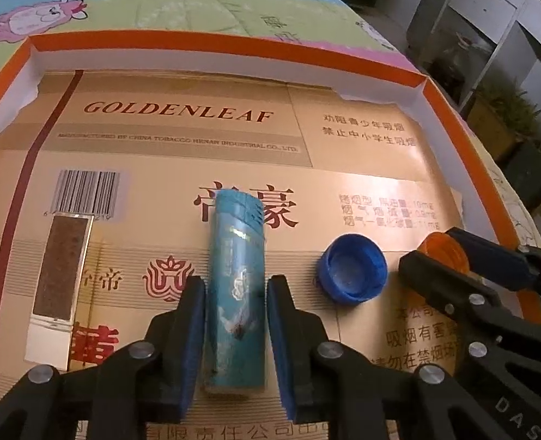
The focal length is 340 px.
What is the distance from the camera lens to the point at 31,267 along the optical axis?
0.372 feet

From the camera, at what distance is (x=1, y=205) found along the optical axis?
0.12m

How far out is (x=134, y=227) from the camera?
0.447ft

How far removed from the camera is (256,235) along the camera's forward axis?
13.6 cm

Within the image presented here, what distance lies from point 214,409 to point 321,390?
0.05 m

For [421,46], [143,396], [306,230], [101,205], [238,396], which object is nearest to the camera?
[143,396]

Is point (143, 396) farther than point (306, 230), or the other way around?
point (306, 230)

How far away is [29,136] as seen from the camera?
0.475 ft

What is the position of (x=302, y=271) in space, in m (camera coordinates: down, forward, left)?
(0.023, 0.146, -0.014)

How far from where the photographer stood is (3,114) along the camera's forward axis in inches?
5.62

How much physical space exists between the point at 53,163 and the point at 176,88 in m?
0.09

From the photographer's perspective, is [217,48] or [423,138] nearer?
[217,48]

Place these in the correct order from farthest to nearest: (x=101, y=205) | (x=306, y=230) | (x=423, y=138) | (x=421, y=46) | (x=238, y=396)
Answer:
1. (x=421, y=46)
2. (x=423, y=138)
3. (x=306, y=230)
4. (x=101, y=205)
5. (x=238, y=396)

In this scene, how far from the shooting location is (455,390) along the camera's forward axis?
0.212ft

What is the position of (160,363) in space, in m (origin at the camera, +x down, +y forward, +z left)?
(0.038, 0.078, 0.028)

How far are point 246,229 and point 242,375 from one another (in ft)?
0.19

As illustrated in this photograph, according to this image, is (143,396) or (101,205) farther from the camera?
(101,205)

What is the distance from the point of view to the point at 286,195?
6.44 inches

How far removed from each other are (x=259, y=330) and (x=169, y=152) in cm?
9.8

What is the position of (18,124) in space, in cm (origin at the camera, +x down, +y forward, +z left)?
(-5.5, 14.9, 14.6)

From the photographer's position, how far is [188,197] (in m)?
0.15

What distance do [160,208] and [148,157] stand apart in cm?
3.1

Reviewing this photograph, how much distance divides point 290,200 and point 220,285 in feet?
0.20
